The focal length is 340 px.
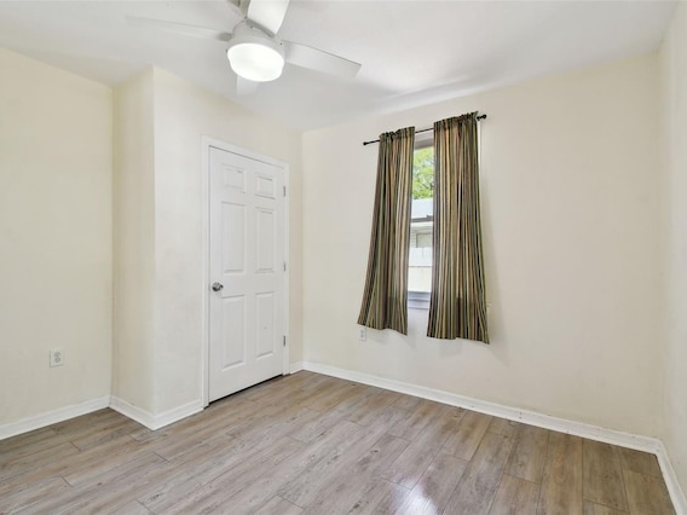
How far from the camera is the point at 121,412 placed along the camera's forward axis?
259cm

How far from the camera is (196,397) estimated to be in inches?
104

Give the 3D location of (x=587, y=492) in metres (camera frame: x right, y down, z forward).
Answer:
(1.23, 1.19, 1.71)

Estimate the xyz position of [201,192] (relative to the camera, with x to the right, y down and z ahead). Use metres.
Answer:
(-1.11, -0.51, 2.70)

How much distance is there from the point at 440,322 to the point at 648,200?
1.55 meters

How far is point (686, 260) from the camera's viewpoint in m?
1.60

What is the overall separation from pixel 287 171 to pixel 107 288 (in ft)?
6.09

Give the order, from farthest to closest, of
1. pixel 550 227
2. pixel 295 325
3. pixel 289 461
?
pixel 295 325, pixel 550 227, pixel 289 461

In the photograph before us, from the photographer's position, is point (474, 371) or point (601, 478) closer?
point (601, 478)

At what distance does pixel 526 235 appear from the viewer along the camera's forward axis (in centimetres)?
247

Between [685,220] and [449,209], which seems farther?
[449,209]

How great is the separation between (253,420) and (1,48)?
2.94 m

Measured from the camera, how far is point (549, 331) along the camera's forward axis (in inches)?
93.8

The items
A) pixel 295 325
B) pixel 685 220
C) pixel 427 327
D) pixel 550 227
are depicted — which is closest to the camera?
pixel 685 220

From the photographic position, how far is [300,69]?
2.39 meters

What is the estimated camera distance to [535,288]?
2436 millimetres

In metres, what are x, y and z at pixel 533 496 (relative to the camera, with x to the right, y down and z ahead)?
(0.95, 1.19, 1.69)

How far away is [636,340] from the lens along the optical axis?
212 cm

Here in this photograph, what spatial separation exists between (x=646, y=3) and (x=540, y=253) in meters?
1.45

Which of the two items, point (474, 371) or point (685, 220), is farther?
point (474, 371)

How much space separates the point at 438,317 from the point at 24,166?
310 cm

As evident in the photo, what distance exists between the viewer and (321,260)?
140 inches

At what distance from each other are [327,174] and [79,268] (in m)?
2.22
